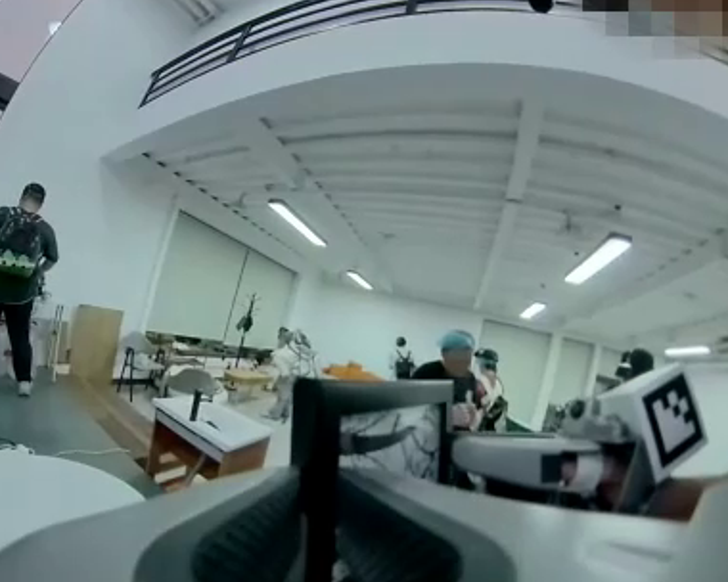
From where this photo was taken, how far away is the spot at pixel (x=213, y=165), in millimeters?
2898 mm
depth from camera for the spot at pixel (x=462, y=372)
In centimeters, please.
162.1 cm
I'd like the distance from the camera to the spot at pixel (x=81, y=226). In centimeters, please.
223.3 cm
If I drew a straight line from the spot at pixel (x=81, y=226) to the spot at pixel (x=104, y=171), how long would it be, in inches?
27.2 in
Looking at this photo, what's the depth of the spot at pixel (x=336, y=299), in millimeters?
5463 mm
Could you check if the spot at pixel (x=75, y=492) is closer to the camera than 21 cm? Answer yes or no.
no
